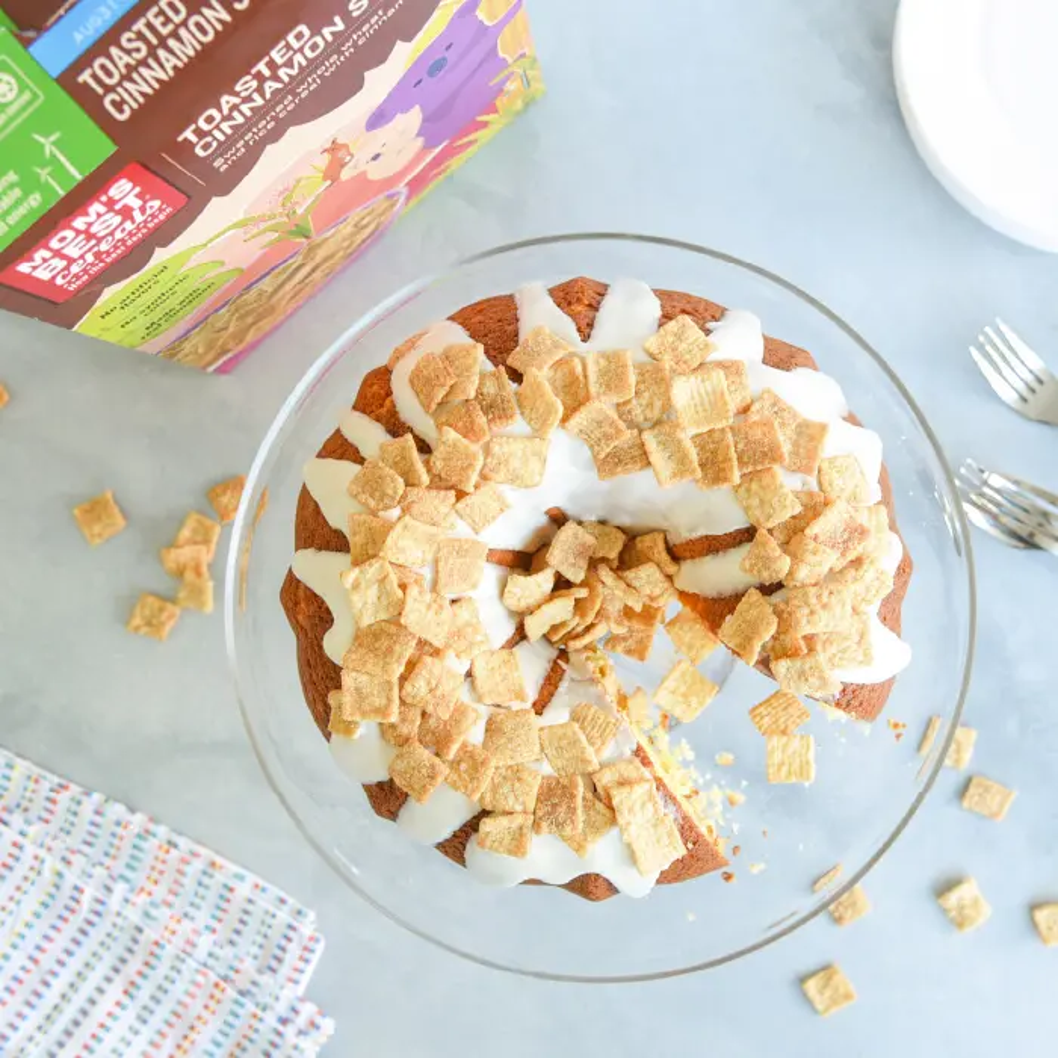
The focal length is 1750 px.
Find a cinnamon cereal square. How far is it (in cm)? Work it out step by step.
Position in the image: (748, 626)
Opposite edges: (739, 656), (759, 593)
Size in the image = √((759 - 739)² + (656 - 593)²) = 66 px
Physical size ≈ 2.4 cm
Distance = focal length × physical size / size in the image = 1750 × 2.4 / 66 = 63.6 cm
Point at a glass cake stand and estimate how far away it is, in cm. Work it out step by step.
Position in the image: (770, 815)
Opposite edges: (244, 501), (921, 797)
Size in the image = √((921 - 244)² + (797 - 501)²) = 739 px
Physical size ≈ 30.9 cm
Distance = focal length × physical size / size in the image = 1750 × 30.9 / 739 = 73.2 cm
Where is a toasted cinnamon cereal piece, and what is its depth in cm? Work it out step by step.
Position in the image: (380, 650)
Opposite edges: (342, 662), (414, 640)
Size in the image = √((414 - 342)² + (662 - 640)²) = 75 px
Physical size ≈ 2.8 cm
Distance = focal length × physical size / size in the image = 1750 × 2.8 / 75 = 65.3 cm
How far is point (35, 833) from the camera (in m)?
0.80
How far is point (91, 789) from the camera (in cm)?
80.0
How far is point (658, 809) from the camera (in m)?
0.66
